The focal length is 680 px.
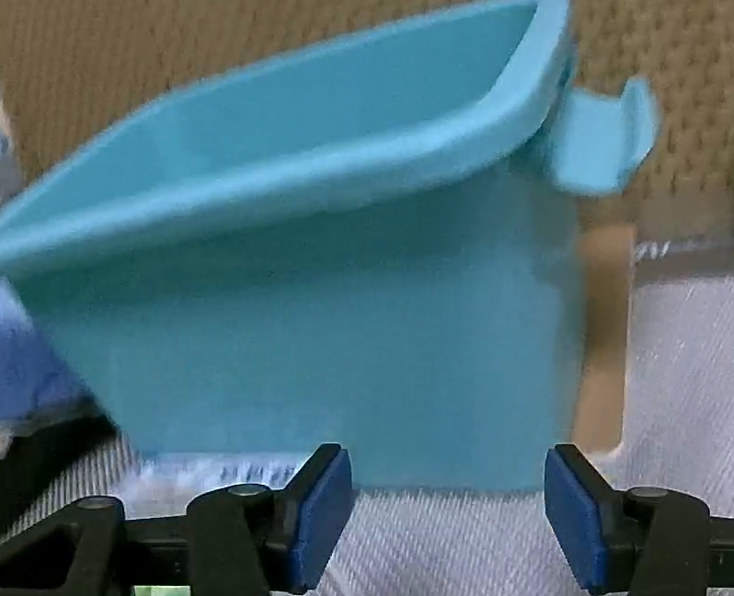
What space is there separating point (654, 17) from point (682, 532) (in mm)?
352

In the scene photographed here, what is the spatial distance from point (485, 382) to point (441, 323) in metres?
0.028

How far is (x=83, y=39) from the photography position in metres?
0.502

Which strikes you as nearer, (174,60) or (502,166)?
(502,166)

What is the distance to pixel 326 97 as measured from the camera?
350 millimetres

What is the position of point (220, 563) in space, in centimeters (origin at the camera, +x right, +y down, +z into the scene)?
(-1.8, 3.2, 7.7)

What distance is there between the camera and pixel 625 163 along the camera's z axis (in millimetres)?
206

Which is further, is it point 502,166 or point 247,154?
point 247,154

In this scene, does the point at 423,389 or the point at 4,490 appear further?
the point at 4,490

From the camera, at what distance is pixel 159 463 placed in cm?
31.7

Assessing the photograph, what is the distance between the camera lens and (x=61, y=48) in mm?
514

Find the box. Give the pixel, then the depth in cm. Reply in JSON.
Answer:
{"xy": [323, 326], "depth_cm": 22.6}

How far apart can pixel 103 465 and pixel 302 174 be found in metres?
0.280

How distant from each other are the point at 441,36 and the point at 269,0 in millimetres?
182

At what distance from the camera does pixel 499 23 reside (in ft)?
0.964

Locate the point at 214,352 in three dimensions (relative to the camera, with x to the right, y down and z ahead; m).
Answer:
(-0.058, 0.020, 0.254)

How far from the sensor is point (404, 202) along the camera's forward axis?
0.603 feet

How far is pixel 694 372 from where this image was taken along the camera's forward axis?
27.5 cm
